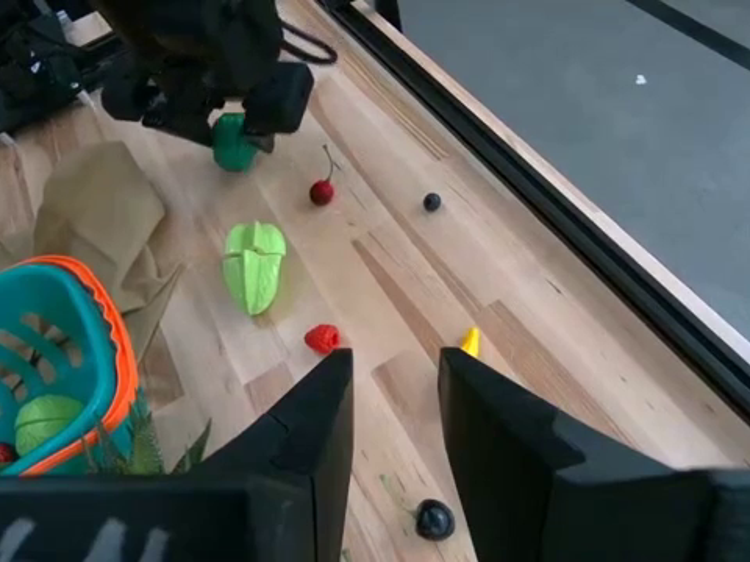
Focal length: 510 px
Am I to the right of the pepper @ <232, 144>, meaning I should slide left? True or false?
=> true
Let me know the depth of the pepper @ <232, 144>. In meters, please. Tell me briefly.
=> 0.481 m, roughly.
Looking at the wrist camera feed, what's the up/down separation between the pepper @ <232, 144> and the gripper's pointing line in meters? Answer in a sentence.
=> It's 0.010 m up.
